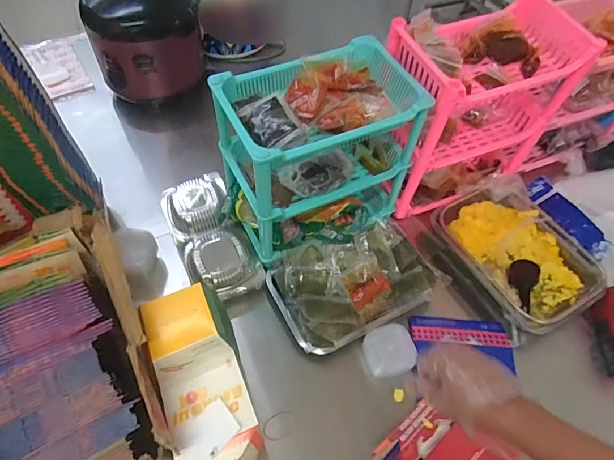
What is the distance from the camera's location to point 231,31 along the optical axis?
3.923 ft

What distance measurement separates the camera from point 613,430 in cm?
76.0

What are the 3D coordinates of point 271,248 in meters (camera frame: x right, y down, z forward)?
(-0.066, 0.035, 0.791)

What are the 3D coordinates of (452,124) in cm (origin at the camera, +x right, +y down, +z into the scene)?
(29.8, -21.6, 87.1)

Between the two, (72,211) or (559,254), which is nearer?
(72,211)

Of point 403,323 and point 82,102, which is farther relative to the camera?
point 82,102

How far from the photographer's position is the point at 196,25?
3.559 ft

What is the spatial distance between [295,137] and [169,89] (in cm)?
60.6

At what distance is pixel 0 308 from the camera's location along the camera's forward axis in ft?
1.96

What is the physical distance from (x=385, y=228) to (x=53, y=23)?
1175 mm

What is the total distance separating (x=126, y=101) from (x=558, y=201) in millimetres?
1079

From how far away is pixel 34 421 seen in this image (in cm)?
52.3

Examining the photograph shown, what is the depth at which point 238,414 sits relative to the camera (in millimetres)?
547

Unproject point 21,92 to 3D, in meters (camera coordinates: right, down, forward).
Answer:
(-0.410, -0.197, 0.612)

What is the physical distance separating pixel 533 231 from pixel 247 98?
0.63 m

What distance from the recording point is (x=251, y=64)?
49.28 inches

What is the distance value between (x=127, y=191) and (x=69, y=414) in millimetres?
729

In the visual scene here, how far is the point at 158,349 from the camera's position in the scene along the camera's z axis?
23.54 inches

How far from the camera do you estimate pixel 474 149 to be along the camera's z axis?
0.95 metres

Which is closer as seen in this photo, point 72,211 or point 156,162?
point 72,211

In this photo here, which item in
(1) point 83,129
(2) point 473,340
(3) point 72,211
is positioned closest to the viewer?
(3) point 72,211

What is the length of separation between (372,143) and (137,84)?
2.031 ft

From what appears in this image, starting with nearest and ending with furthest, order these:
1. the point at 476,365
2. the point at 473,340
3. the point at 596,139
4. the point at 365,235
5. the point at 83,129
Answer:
1. the point at 476,365
2. the point at 473,340
3. the point at 365,235
4. the point at 596,139
5. the point at 83,129
